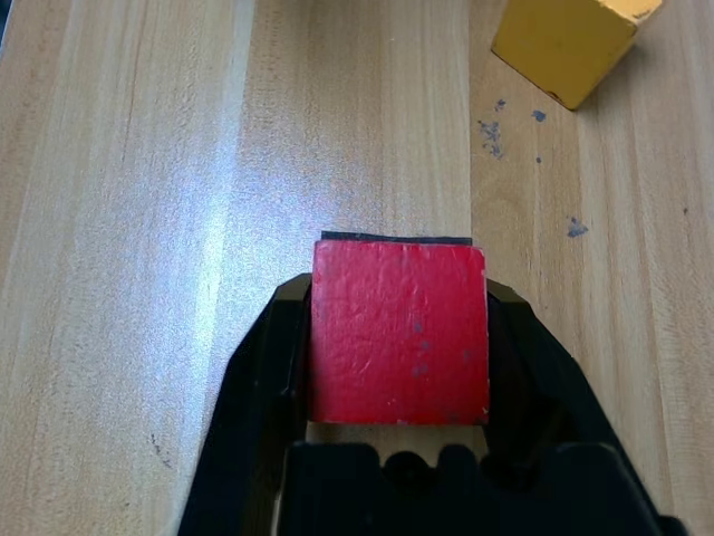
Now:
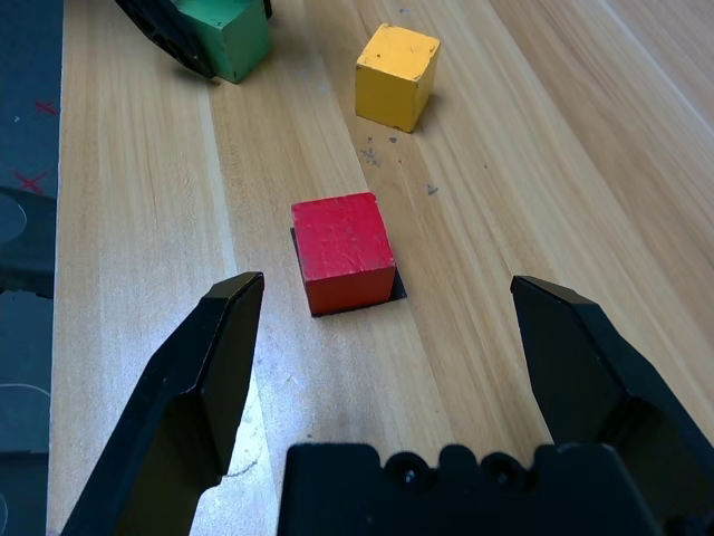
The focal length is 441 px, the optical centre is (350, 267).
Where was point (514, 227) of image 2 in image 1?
[699, 342]
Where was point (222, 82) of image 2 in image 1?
out of view
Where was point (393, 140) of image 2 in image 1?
[539, 116]
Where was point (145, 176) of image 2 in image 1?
[126, 74]
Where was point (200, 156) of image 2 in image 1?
[218, 61]
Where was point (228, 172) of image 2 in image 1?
[253, 101]
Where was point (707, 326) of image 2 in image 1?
out of view
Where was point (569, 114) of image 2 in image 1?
out of view
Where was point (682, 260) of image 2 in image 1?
out of view
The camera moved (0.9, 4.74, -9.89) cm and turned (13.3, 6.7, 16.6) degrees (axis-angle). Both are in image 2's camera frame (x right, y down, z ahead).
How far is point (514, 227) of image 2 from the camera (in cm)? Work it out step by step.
Match in image 1: (699, 342)
Lens distortion: small
With the camera's turn undone = (699, 342) rotated by (-13.3, -6.7, -16.6) degrees = (654, 346)
Parallax in x = 654 - 514 = 140 px
Pixels from centre = 654 - 350 = 304 px
Depth = (focal length * move right - pixels from centre * move ahead) / parallax = (441 * 0.9 - 304 * (-9.89)) / 140 = (396.9 - (-3006.56)) / 140 = 3403.46 / 140 = 24.3 cm
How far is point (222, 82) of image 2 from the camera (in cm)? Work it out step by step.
Match in image 1: out of view, so can't triangulate
Depth by eye: about 28.8 cm
